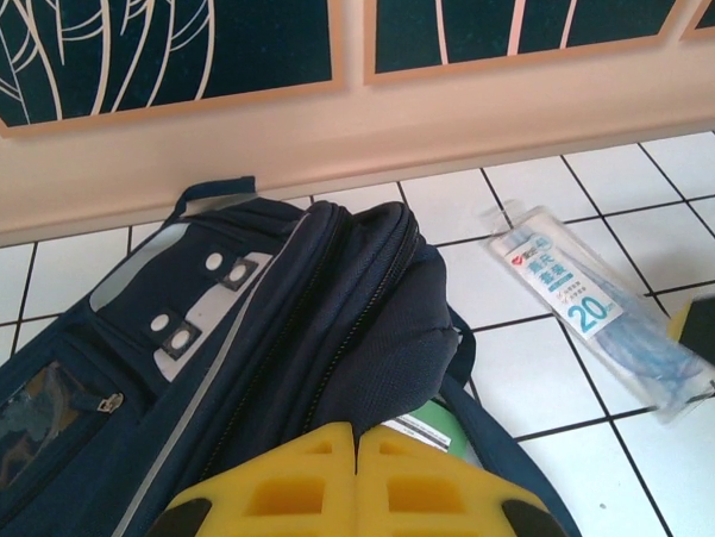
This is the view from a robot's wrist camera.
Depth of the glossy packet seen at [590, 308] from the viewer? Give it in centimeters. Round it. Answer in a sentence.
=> The estimated depth of the glossy packet seen at [590, 308] from the camera is 44 cm.
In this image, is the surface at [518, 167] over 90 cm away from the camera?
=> no
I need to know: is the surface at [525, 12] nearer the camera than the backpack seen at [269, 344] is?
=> no
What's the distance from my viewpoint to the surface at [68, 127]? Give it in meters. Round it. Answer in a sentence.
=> The distance from the camera to the surface at [68, 127] is 0.44 m.
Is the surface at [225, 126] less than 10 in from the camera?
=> no
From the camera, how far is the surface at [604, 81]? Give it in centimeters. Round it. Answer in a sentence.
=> The camera sees the surface at [604, 81] at a depth of 54 cm.
